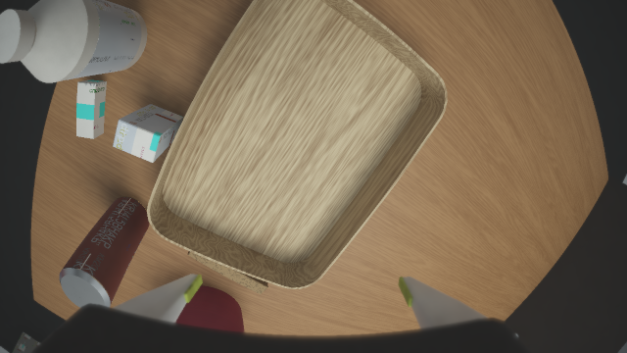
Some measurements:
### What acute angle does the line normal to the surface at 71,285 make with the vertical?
about 0 degrees

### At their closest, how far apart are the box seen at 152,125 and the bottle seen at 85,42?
about 2in

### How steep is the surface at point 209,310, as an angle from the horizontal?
about 87 degrees

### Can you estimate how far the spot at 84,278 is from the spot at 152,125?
about 5in

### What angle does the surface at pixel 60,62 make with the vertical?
about 33 degrees

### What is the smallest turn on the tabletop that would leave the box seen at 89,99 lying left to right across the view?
about 75 degrees

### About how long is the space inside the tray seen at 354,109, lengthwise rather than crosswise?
about 11in

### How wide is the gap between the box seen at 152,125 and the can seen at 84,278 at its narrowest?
about 3in

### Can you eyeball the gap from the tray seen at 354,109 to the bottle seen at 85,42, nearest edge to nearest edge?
about 3in

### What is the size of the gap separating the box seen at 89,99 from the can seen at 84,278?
about 3in

